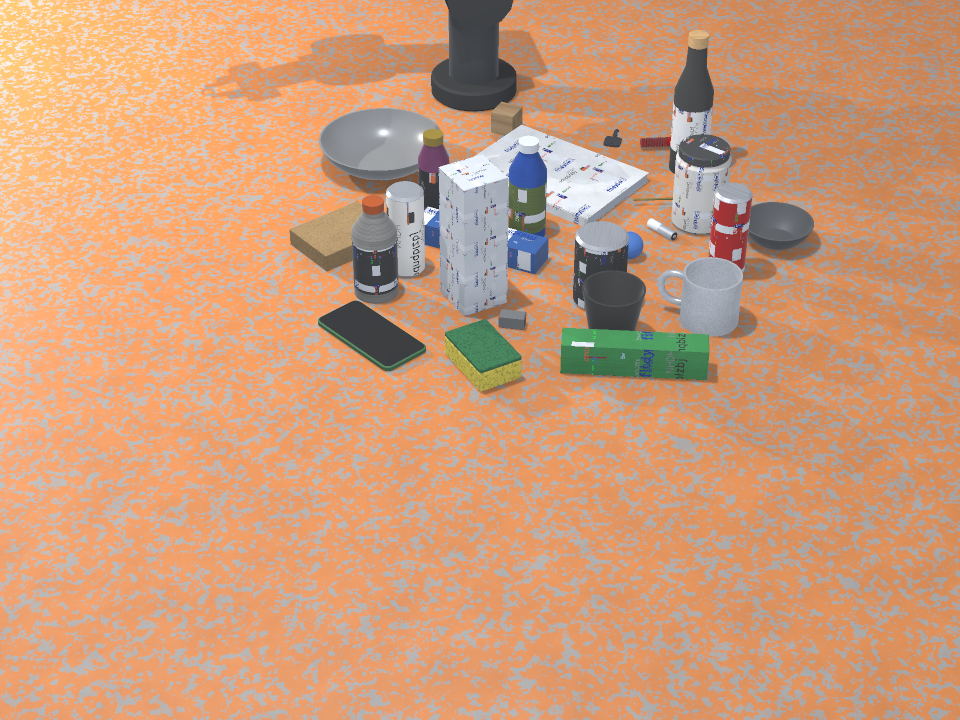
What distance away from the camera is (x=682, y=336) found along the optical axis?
2395mm

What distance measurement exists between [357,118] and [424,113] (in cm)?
13.7

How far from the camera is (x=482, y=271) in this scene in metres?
2.482

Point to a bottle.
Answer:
(528,189)

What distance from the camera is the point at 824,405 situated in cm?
235.4

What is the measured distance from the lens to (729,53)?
3140 mm

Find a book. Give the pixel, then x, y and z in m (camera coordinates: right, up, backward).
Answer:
[572, 175], at (0.143, 0.285, -2.783)

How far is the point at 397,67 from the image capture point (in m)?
3.097

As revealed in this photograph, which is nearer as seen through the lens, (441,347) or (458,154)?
(441,347)

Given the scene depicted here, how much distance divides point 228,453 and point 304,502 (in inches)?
5.46

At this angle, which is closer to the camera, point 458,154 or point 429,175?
point 429,175

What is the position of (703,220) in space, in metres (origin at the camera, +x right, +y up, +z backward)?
(0.330, 0.206, -2.657)

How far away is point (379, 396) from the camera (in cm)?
236.8

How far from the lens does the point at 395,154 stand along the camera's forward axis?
2856mm

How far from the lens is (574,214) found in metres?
2.695

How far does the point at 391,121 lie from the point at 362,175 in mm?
174

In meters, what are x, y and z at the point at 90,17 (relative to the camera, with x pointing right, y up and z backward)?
(-0.702, 0.618, -3.247)

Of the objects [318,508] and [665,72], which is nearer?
[318,508]

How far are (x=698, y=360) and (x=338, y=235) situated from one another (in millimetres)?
583
